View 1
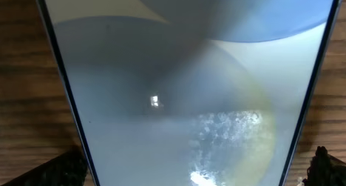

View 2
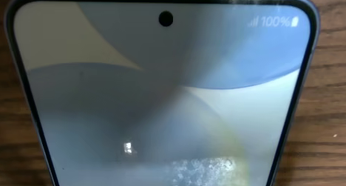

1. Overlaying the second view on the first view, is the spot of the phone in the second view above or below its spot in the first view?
below
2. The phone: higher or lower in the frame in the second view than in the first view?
lower
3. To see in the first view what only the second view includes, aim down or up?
up
